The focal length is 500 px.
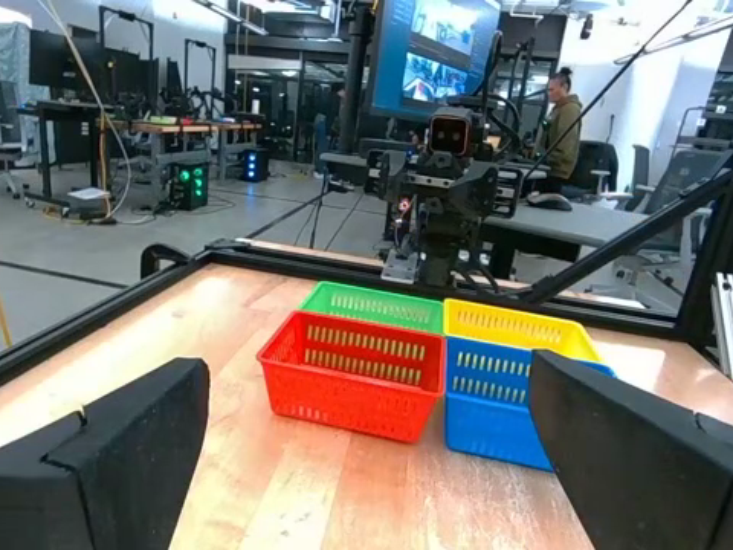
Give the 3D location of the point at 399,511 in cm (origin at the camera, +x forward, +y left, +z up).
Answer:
(33.3, -2.1, -15.9)

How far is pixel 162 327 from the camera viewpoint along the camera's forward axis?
543 millimetres

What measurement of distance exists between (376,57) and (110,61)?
394.2cm

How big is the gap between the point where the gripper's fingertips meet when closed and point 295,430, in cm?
31.5

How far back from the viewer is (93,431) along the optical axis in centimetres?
6.5

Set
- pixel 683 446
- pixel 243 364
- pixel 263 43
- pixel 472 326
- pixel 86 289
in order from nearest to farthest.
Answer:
pixel 683 446
pixel 243 364
pixel 472 326
pixel 86 289
pixel 263 43

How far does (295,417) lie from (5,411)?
0.23m

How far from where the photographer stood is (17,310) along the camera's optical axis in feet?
7.50

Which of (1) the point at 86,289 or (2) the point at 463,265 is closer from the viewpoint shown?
(2) the point at 463,265

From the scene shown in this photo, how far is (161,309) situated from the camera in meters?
0.59

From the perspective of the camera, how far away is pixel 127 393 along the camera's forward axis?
0.08 m

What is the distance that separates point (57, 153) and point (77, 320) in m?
4.53

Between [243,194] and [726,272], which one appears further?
[243,194]

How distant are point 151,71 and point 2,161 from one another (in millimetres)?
1621

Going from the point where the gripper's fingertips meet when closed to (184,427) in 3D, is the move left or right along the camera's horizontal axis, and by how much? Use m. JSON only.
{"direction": "left", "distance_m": 0.033}

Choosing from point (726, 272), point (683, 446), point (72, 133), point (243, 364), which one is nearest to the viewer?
point (683, 446)

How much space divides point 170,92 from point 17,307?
9.661 ft

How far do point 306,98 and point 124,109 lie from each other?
1740 millimetres

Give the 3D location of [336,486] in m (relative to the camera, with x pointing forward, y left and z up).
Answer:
(0.346, 0.022, -0.149)

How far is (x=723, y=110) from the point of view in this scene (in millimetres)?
4164

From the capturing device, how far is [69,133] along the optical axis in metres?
4.16

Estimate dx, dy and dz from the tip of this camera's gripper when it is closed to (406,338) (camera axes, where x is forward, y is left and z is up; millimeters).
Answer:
(368, -37, -40)

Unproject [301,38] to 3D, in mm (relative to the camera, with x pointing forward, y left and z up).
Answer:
(4856, 649, 2333)

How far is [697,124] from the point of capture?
13.860ft

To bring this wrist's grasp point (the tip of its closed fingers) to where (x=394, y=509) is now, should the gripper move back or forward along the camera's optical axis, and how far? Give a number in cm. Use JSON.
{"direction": "forward", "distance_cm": 22.4}

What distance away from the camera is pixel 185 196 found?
14.590 feet

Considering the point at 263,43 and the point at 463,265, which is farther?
the point at 263,43
